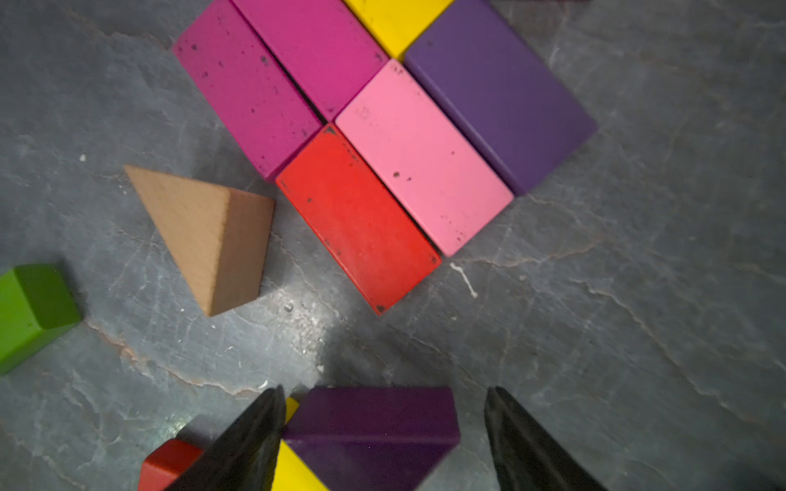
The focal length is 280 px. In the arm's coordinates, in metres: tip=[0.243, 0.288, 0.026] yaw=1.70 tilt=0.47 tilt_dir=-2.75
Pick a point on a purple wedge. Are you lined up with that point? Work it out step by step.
Purple wedge: pixel (374, 425)
Spot straight below the gripper: (386, 401)
Error right in the picture ≈ -0.002 m
Error up in the picture ≈ -0.004 m
Picture right, in the arm's axes = (cos(yaw), sin(yaw)) = (cos(1.70), sin(1.70)) = (-0.129, 0.992)
Picture up, in the arm's axes = (-sin(yaw), cos(yaw)) = (-0.992, -0.129)
Move = error right · picture right + error up · picture up = -0.002 · (-0.129, 0.992) + (-0.004) · (-0.992, -0.129) = (0.004, -0.001) m
New position = tip + move = (0.243, 0.288) + (0.004, -0.001) = (0.247, 0.287) m
Distance to move = √(0.004² + (-0.001)²) = 0.004 m
Lined up (within 0.02 m)? 0.004 < 0.02, so yes
